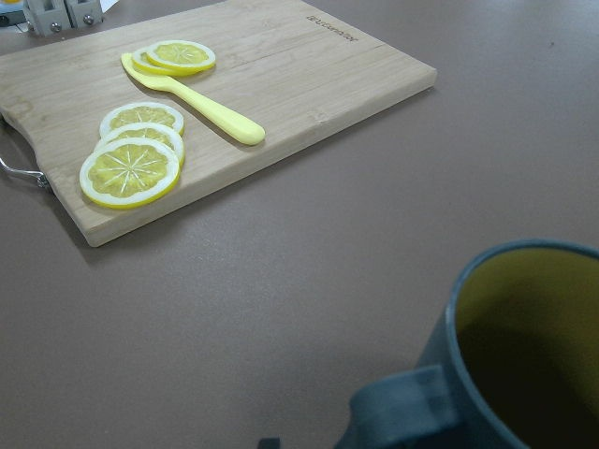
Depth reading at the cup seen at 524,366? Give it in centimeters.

18.9 centimetres

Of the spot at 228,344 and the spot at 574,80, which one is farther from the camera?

the spot at 574,80

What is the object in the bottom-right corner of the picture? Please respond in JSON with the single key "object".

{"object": "mug"}

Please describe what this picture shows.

The picture shows a wooden cutting board holding lemon slices and a yellow utensil on a brownish-grey surface, with part of a blue-grey mug in the foreground.

